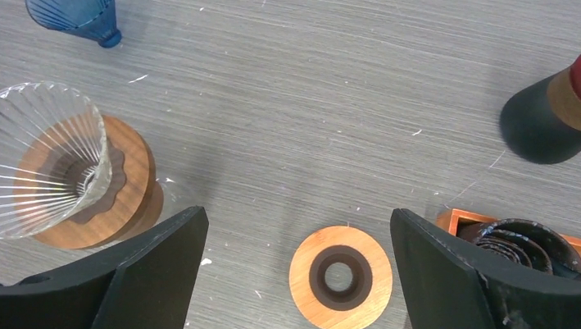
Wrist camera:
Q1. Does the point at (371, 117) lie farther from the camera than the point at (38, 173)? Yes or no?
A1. Yes

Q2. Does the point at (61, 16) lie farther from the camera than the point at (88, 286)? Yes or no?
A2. Yes

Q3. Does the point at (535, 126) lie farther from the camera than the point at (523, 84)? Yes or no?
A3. No

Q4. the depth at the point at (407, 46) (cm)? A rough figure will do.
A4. 43

